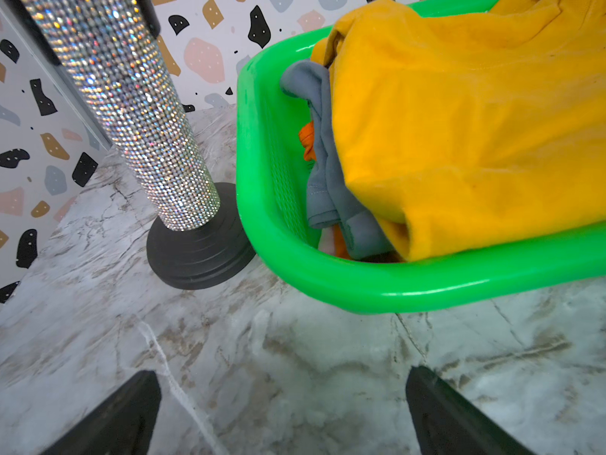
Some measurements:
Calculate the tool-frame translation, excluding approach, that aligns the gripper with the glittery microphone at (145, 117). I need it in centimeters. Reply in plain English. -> It's 6.1 cm left and 8.0 cm up in the gripper's frame.
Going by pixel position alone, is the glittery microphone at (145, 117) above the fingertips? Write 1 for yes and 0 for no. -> 1.
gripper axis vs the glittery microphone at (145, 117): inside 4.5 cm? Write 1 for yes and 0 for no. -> 0
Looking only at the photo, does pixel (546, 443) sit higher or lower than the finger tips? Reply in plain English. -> Pixel (546, 443) is lower in the photo.
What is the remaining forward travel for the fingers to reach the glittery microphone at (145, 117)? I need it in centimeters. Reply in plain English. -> The glittery microphone at (145, 117) is 5.9 cm ahead.
